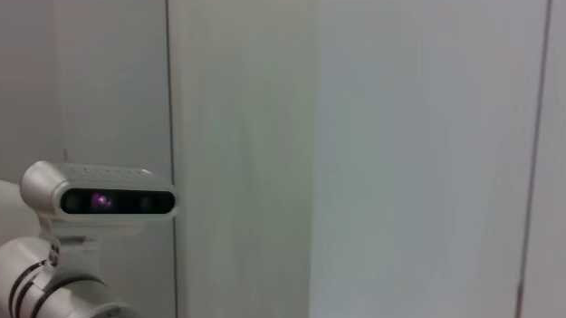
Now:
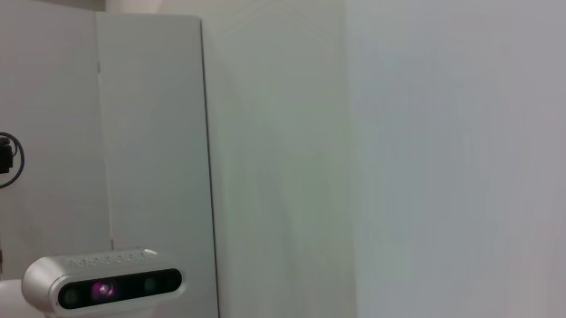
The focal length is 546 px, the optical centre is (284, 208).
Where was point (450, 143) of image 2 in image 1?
[417, 79]
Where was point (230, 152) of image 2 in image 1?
[192, 69]
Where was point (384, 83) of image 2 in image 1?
[358, 12]
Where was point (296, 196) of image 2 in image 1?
[259, 119]
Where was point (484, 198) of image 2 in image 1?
[442, 135]
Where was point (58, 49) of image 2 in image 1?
out of view
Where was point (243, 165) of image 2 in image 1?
[205, 83]
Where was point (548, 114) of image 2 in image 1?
[511, 58]
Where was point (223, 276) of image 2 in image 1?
[180, 195]
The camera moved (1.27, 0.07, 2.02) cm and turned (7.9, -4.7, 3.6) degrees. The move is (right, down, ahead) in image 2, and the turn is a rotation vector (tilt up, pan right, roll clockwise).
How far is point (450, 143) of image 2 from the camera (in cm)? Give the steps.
Same point in image 1: (417, 79)
Lens distortion: small
With the camera's turn undone = (417, 79) rotated by (-7.9, 4.7, -3.6) degrees = (456, 145)
Shift in x = 456 - 450 = 6 px, too small to triangulate
Depth ~ 58.0 cm
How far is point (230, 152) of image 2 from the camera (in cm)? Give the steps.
Same point in image 1: (192, 69)
Lens distortion: small
With the camera's turn undone = (192, 69) rotated by (-7.9, 4.7, -3.6) degrees = (233, 152)
Shift in x = 233 - 230 = 3 px, too small to triangulate
Depth ~ 167.0 cm
